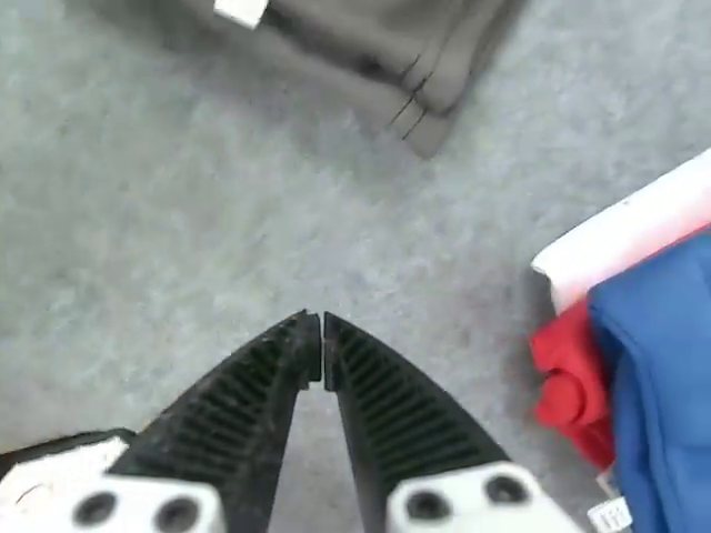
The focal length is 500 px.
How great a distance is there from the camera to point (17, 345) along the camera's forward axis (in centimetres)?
21.3

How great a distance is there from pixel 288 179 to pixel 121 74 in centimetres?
7.3

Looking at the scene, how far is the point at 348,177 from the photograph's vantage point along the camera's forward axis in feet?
0.692

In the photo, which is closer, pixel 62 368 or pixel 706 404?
pixel 706 404

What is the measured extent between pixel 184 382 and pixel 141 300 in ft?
0.138

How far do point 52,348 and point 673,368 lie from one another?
240mm

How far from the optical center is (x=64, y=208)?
0.659ft

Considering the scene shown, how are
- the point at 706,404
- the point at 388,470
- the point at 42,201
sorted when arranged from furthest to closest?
the point at 42,201 > the point at 706,404 > the point at 388,470

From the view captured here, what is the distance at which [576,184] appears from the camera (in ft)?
0.734

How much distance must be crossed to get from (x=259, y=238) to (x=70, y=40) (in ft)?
0.328

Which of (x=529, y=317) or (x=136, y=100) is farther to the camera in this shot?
(x=529, y=317)

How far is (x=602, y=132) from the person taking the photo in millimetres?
219

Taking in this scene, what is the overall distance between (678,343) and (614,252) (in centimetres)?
5.4

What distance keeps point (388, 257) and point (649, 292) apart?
9.9cm

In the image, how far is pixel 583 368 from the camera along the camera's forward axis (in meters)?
0.198

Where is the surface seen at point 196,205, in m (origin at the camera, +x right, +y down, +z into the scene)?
(-0.063, -0.022, 0.207)

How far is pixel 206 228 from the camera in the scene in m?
0.210

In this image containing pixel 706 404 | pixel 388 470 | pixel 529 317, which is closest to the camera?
pixel 388 470

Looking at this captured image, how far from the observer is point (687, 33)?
8.40 inches

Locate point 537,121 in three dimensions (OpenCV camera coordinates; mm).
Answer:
(80, -59, 214)

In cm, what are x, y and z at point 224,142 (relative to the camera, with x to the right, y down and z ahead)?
(-4.9, -4.7, 20.2)

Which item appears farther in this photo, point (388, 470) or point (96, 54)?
point (96, 54)

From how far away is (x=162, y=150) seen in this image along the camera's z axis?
0.200m
